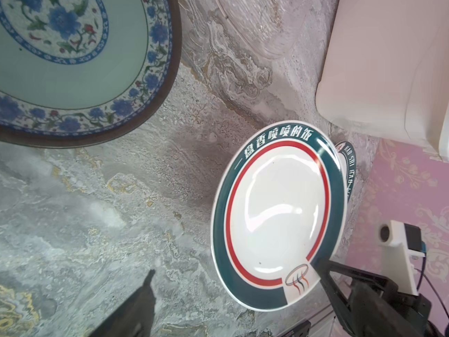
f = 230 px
- What distance is the teal patterned plate seen at x=43, y=42 from the robot's fingertips? Measure in millimetres. Digits only.
= 177
